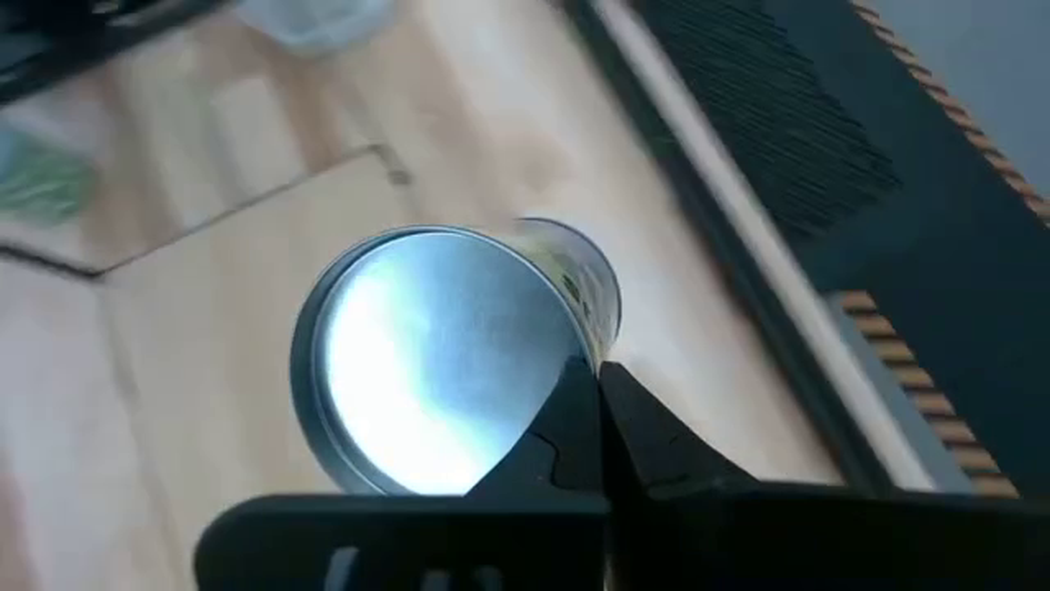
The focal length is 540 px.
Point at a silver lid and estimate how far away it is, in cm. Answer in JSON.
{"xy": [447, 342], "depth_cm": 12.3}
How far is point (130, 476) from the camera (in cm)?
35.9
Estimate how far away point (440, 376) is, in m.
0.123
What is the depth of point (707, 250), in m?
0.362
